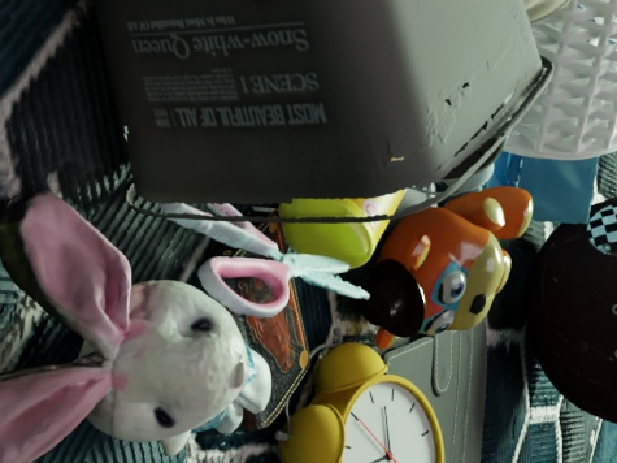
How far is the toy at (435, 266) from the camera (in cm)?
90.3
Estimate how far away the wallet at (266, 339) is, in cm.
73.9
